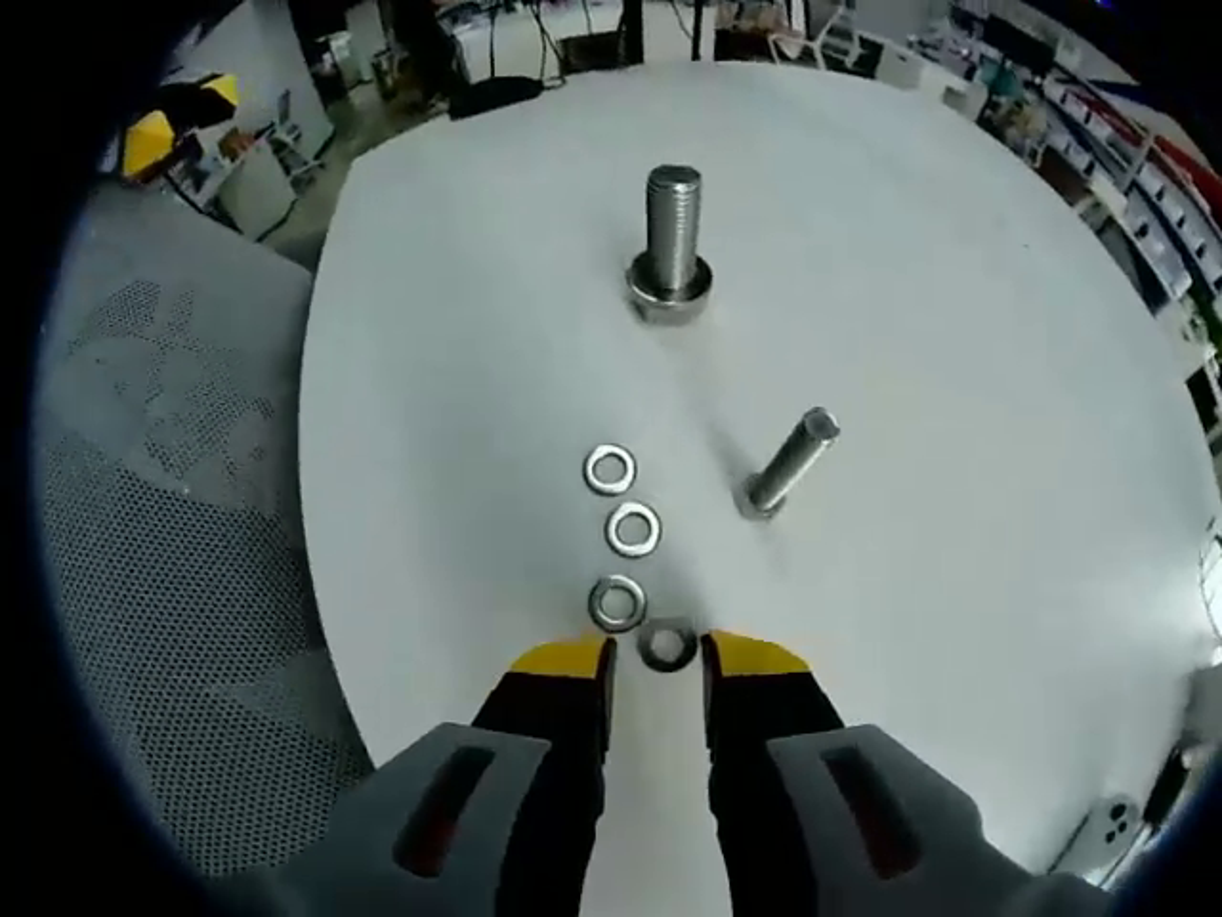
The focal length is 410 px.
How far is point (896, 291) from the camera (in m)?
0.18
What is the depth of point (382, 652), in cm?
12.2
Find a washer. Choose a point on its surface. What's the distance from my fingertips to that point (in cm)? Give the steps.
Where the fingertips would meet: pixel (676, 623), depth: about 12.8 cm
Washer: pixel (631, 511), depth: about 14.1 cm
Forward = object depth - fingertip depth = 14.1 - 12.8 = 1.3 cm
Right of the fingertips: about -1.5 cm
Down from the fingertips: about -3.7 cm
Total distance = sqrt(forward^2 + right^2 + down^2) = sqrt(1.3^2 + (-1.5)^2 + (-3.7)^2) = 4.2 cm
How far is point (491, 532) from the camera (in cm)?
14.0
